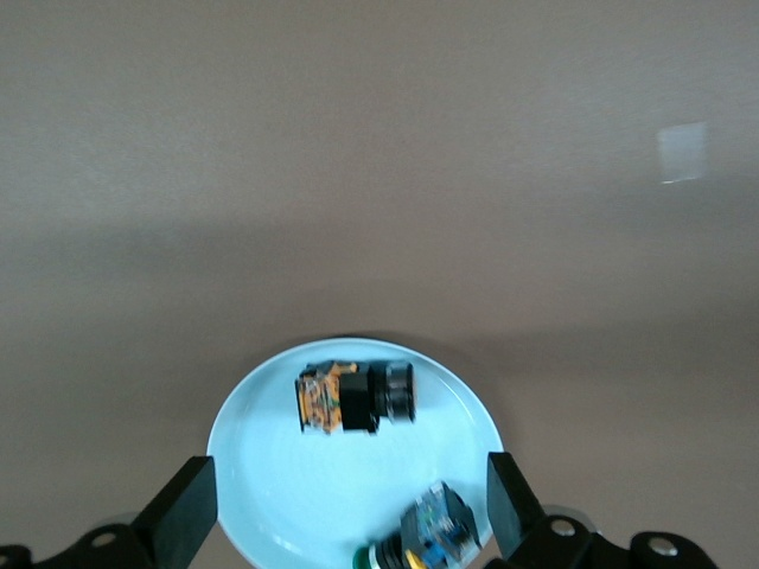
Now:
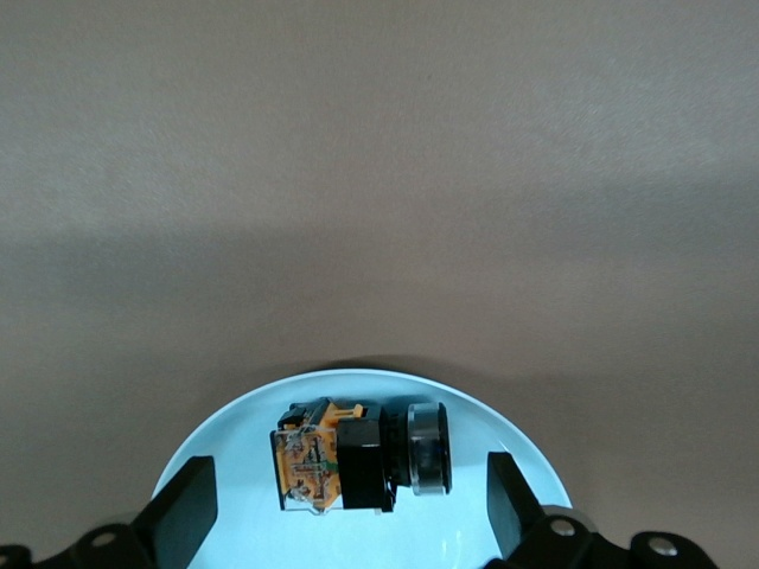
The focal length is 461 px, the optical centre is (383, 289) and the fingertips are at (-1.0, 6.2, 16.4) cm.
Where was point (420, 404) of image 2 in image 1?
[395, 364]
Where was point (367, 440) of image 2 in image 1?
[359, 386]
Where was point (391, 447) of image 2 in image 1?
[375, 391]
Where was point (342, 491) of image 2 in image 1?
[342, 420]
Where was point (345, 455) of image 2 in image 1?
[344, 396]
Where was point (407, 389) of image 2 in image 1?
[387, 353]
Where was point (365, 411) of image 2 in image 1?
[358, 368]
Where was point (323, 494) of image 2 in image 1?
[329, 422]
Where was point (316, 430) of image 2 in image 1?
[325, 379]
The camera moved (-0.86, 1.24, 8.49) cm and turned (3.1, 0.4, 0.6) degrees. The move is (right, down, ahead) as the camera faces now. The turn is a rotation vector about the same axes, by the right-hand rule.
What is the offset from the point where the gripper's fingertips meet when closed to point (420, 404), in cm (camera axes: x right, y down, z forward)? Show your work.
Same point in image 1: (395, 364)
Lens distortion: small
Without the rotation = (395, 364) rotated by (-3.1, -0.4, -0.6) degrees = (393, 390)
Disparity in x = 393 − 420 = -27 px
Pixels from centre = 393 − 383 = 10 px
Depth = (focal length × move right − pixels from centre × move ahead) ÷ disparity = (461 × (-0.86) − 10 × 8.49) ÷ (-27) = (-396.46 − 84.9) ÷ (-27) = -481.36 ÷ (-27) = 17.8 cm
Right of the camera = (x − centre x) × depth ÷ focal length = (420 − 383) × 17.8 ÷ 461 = 1.4 cm
Down from the camera = (y − centre y) × depth ÷ focal length = (404 − 289) × 17.8 ÷ 461 = 4.4 cm
Offset = (right, down, depth) − fingertips = (1.4, 4.4, 17.8) − (-1.0, 6.2, 16.4) = (2.4, -1.8, 1.4) cm
Would the fingertips close on that exact spot? no
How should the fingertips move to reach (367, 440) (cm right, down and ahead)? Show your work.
Same point in image 1: (359, 386)
Lens distortion: small
Without the rotation = (359, 386) rotated by (-3.1, -0.4, -0.6) degrees = (357, 413)
Disparity in y = 413 − 440 = -27 px
Pixels from centre = 413 − 289 = 124 px
Depth = (focal length × move down − pixels from centre × move ahead) ÷ disparity = (461 × 1.24 − 124 × 8.49) ÷ (-27) = (571.64 − 1052.76) ÷ (-27) = -481.12 ÷ (-27) = 17.8 cm
Right of the camera = (x − centre x) × depth ÷ focal length = (367 − 383) × 17.8 ÷ 461 = -0.6 cm
Down from the camera = (y − centre y) × depth ÷ focal length = (440 − 289) × 17.8 ÷ 461 = 5.8 cm
Offset = (right, down, depth) − fingertips = (-0.6, 5.8, 17.8) − (-1.0, 6.2, 16.4) = (0.4, -0.4, 1.4) cm
Would the fingertips close on that exact spot? maybe
